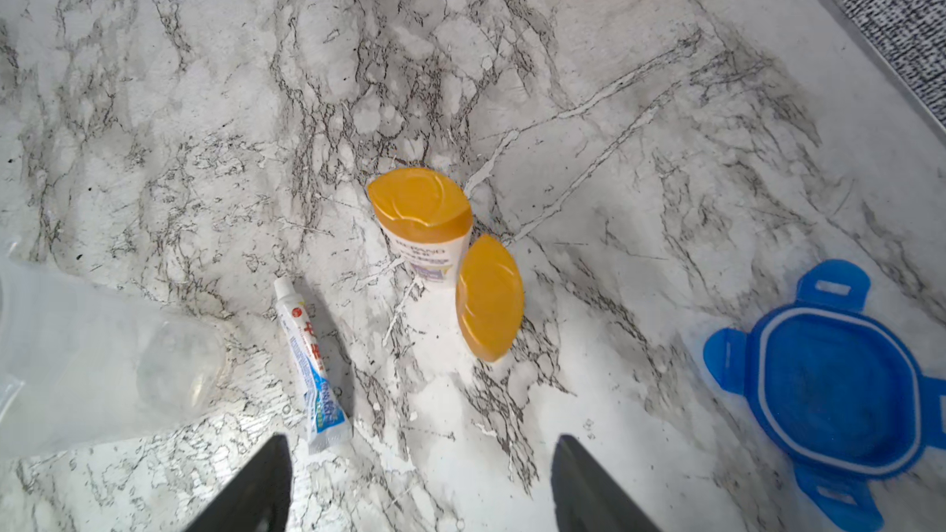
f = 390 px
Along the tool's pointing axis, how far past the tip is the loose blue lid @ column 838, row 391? 96 mm
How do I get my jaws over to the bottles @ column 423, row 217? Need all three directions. left: 1 mm, then up: 30 mm, then forward: 70 mm
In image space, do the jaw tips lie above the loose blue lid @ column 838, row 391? no
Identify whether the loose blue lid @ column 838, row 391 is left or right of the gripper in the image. right
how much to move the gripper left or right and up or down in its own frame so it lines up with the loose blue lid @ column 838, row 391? right: 227 mm, then down: 77 mm
